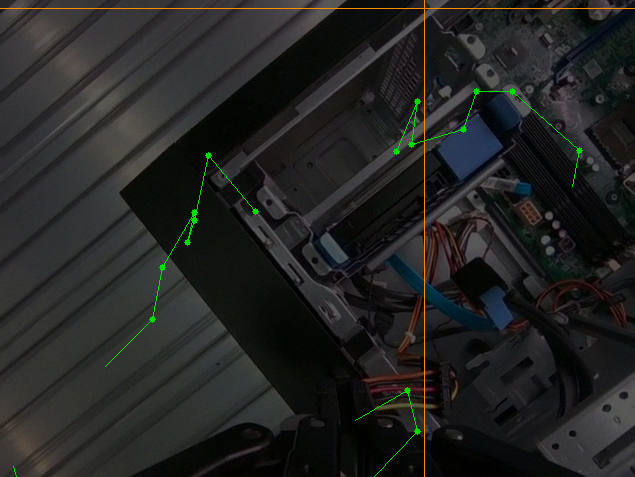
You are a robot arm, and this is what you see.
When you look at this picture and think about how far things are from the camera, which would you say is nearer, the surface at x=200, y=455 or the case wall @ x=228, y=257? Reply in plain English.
Looking at the surface at x=200, y=455 and the case wall @ x=228, y=257, what sits nearer the lens is the surface at x=200, y=455.

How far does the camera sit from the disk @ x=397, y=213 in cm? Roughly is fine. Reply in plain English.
From where the picture was taken, the disk @ x=397, y=213 is about 19 cm away.

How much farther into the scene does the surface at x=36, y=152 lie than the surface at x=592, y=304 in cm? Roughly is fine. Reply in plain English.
How much farther the surface at x=36, y=152 is than the surface at x=592, y=304 from the camera: 5 cm.

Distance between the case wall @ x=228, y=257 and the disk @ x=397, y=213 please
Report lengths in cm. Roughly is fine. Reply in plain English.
Taking depth into account, the case wall @ x=228, y=257 and the disk @ x=397, y=213 are 8 cm apart.

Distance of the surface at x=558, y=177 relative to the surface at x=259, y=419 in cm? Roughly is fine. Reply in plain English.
A straight line from the surface at x=259, y=419 to the surface at x=558, y=177 would be 33 cm long.

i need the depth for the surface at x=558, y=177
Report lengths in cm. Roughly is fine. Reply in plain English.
The distance from the camera to the surface at x=558, y=177 comes out to 32 cm.

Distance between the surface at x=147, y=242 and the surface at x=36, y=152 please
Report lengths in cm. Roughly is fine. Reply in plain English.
The distance from the surface at x=147, y=242 to the surface at x=36, y=152 is 13 cm.

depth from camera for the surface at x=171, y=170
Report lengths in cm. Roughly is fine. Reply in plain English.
The distance between the lens and the surface at x=171, y=170 is 18 cm.

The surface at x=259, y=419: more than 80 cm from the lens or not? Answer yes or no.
no

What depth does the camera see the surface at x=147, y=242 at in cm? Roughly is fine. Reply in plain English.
The camera depth at the surface at x=147, y=242 is 36 cm.

